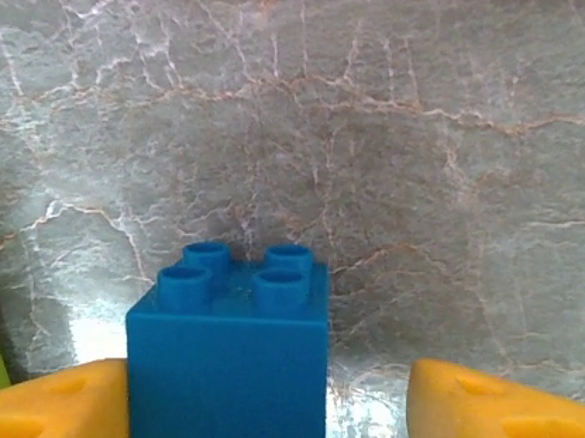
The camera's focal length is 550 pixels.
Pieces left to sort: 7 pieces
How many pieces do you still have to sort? I still have 7 pieces left to sort.
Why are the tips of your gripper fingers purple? They aren't purple; they're orange-yellow.
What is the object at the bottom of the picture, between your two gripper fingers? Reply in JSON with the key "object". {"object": "toy building brick"}
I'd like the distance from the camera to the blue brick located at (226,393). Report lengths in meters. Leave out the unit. 0.087
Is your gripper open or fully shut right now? My gripper is open, with its two fingers apart.
